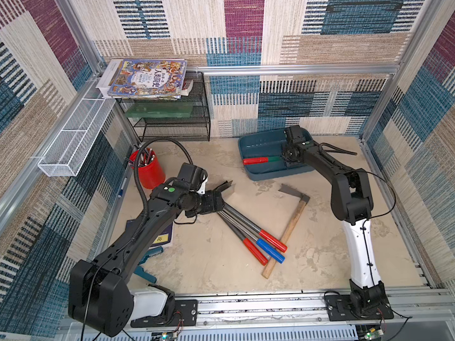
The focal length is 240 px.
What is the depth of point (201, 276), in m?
0.82
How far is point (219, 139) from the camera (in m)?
1.27
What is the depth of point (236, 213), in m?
0.90
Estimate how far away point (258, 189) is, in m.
1.04
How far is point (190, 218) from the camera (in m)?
0.77
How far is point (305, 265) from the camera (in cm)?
84.5
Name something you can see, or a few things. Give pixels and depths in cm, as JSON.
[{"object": "black wire shelf rack", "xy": [150, 129], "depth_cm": 121.1}, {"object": "chrome hoe blue grip", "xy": [270, 250], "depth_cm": 82.4}, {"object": "green tray on shelf", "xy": [137, 109], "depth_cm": 101.0}, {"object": "teal plastic clamp tool", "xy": [139, 270], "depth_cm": 82.0}, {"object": "wooden handle dark hoe", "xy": [304, 199], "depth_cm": 98.5}]
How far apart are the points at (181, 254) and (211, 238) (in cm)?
12.2
